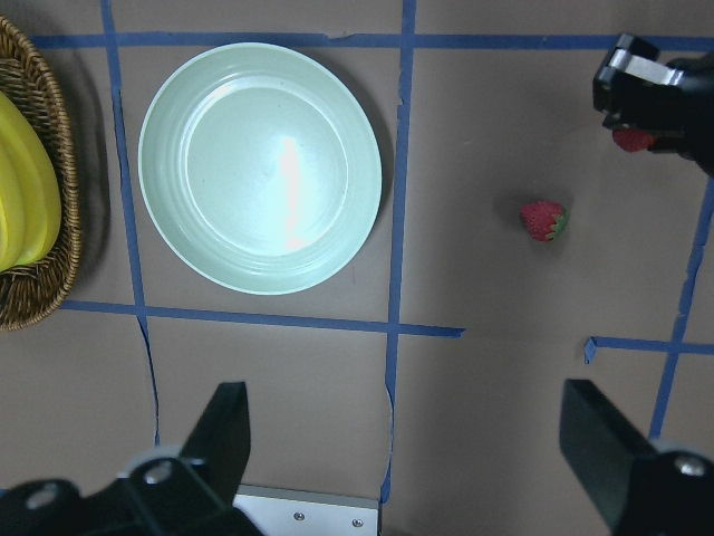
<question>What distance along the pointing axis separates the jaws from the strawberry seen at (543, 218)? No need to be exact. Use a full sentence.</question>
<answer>In the pointing direction, the distance still to close between the jaws and the strawberry seen at (543, 218) is 245 mm.</answer>
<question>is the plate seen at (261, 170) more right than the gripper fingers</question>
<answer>no</answer>
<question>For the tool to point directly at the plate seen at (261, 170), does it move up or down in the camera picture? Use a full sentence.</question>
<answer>In my own camera frame, to point at the plate seen at (261, 170) I have to go up.</answer>
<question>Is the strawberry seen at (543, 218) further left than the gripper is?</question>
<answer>no</answer>
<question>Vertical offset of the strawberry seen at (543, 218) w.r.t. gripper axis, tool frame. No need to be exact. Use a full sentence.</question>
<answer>Measured in the wrist cam image, the strawberry seen at (543, 218)'s vertical distance from the end effector's aim line is 25 mm up.</answer>
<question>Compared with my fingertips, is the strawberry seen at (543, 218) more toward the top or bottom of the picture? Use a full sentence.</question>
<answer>The strawberry seen at (543, 218) is closer to the top edge than the fingertips.</answer>
